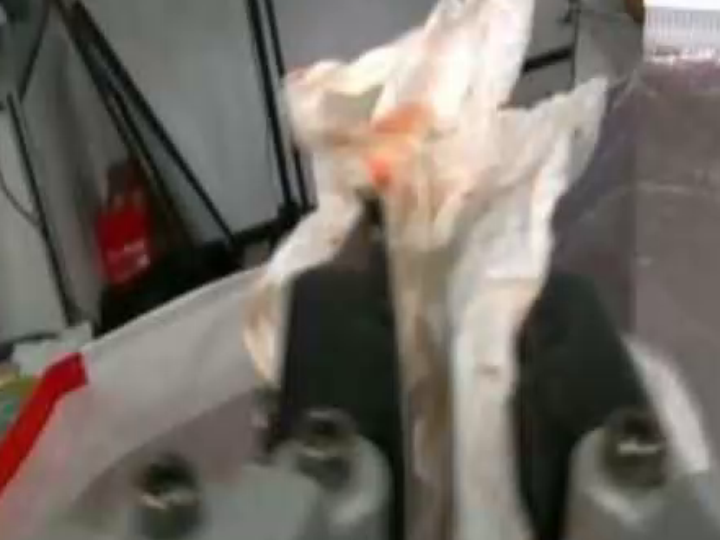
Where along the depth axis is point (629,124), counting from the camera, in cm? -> 31.6 centimetres.
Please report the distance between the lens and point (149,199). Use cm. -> 280.4 centimetres.
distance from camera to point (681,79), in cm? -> 30.1 centimetres.
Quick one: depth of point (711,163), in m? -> 0.301 metres.
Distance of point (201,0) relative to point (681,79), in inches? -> 103.8 inches.
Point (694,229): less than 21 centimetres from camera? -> No.
